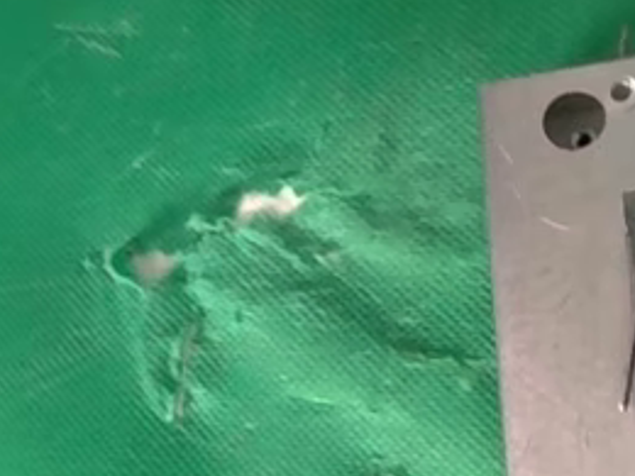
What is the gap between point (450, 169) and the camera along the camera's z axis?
0.606ft

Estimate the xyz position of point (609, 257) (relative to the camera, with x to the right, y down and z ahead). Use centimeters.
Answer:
(4.0, 0.3, 15.5)

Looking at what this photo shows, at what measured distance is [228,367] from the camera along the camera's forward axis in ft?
0.640

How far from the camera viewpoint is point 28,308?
8.39 inches

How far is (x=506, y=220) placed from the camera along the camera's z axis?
6.30 inches

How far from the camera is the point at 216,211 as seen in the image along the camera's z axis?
0.655 feet

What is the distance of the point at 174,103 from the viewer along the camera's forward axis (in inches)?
8.11

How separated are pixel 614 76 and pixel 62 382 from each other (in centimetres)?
11.8

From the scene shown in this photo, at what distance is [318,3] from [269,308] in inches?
2.24

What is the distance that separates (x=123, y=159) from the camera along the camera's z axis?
0.209m

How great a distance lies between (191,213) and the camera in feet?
0.662

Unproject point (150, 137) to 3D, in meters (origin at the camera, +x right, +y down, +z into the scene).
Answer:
(-0.033, -0.020, 0.207)

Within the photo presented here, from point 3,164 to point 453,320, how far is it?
10.1 centimetres

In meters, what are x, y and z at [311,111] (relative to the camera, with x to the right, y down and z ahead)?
(-0.002, -0.023, 0.195)

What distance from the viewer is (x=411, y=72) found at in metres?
0.190

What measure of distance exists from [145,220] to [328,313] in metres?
0.042

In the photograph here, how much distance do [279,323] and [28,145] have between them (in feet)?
0.226
